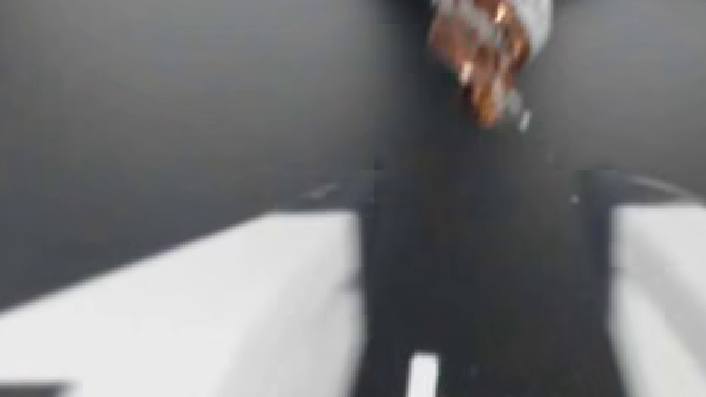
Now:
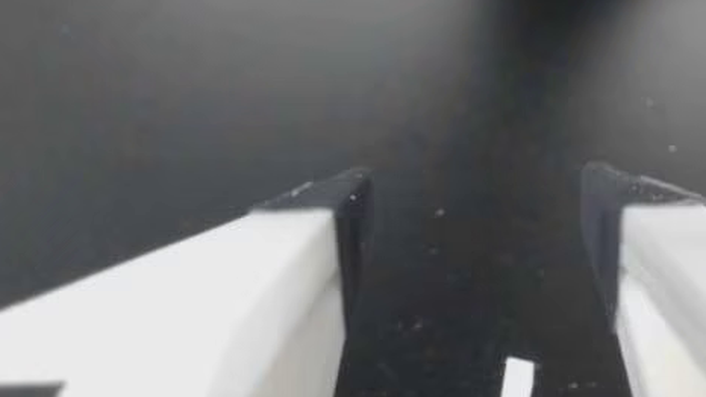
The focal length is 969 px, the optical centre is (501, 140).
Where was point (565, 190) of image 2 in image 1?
[460, 207]
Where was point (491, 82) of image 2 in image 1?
[387, 125]
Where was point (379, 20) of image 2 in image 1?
[282, 86]
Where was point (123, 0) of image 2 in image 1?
[50, 104]
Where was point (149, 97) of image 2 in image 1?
[81, 184]
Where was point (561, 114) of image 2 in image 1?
[452, 143]
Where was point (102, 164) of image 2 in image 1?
[44, 247]
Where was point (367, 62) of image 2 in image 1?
[274, 124]
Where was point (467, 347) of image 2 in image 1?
[380, 353]
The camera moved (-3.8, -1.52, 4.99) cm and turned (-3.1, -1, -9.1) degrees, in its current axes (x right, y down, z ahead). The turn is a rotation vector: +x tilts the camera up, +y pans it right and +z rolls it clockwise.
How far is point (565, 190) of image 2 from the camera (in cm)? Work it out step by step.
Match in image 1: (460, 207)
Lens distortion: small
Corrected for the turn = (460, 207) rotated by (3.1, 1, 9.1) degrees = (471, 149)
Shift in x = 471 - 565 = -94 px
Pixels from centre = 471 - 501 = -30 px
Depth = (focal length * move right - pixels from centre * move ahead) / shift = (969 * (-3.8) - (-30) * 4.99) / (-94) = (-3682.2 - (-149.7)) / (-94) = -3532.5 / (-94) = 37.6 cm
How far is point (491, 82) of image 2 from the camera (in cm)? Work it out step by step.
Match in image 1: (387, 125)
Lens distortion: small
Corrected for the turn = (387, 125) rotated by (3.1, 1, 9.1) degrees = (412, 56)
Shift in x = 412 - 491 = -79 px
Pixels from centre = 412 - 501 = -89 px
Depth = (focal length * move right - pixels from centre * move ahead) / shift = (969 * (-3.8) - (-89) * 4.99) / (-79) = (-3682.2 - (-444.11)) / (-79) = -3238.09 / (-79) = 41.0 cm
